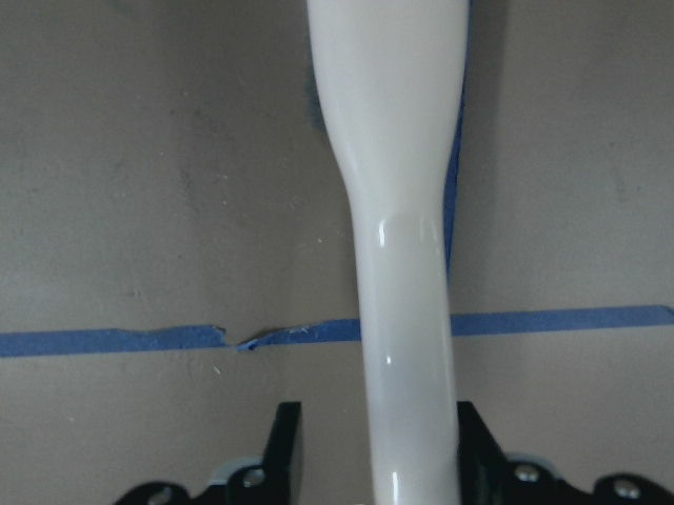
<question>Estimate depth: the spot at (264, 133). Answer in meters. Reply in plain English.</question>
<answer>The spot at (264, 133) has a depth from the camera of 0.168 m.</answer>
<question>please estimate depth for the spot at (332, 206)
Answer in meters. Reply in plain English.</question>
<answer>The spot at (332, 206) appears at a camera distance of 0.178 m.</answer>
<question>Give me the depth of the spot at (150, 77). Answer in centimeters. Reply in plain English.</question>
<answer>The z-distance from the camera to the spot at (150, 77) is 15.8 cm.</answer>
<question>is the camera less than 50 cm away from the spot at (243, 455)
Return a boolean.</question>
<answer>True</answer>
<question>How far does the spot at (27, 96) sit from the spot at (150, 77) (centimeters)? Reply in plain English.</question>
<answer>From the spot at (150, 77) to the spot at (27, 96) it is 3.9 cm.</answer>
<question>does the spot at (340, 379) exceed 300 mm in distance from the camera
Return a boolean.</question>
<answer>False</answer>
